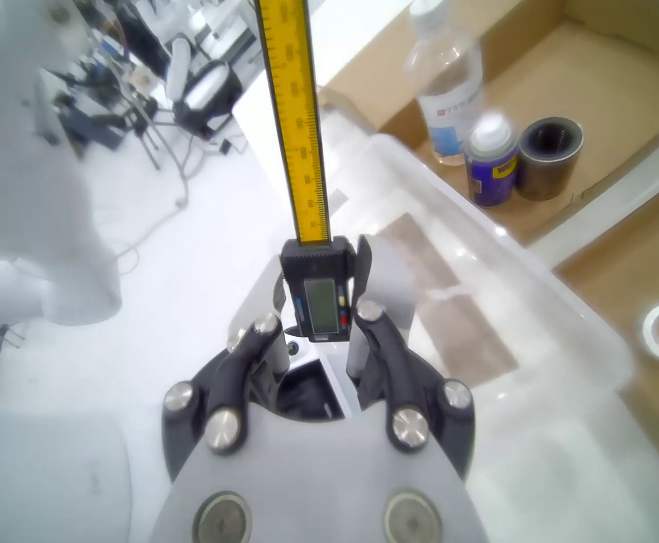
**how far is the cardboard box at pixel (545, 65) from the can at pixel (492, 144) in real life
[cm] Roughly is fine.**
About 23 cm, straight-line.

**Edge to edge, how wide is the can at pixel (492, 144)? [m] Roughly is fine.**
Maybe 0.04 m.

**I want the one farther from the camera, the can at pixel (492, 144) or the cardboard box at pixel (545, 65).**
The cardboard box, by depth.

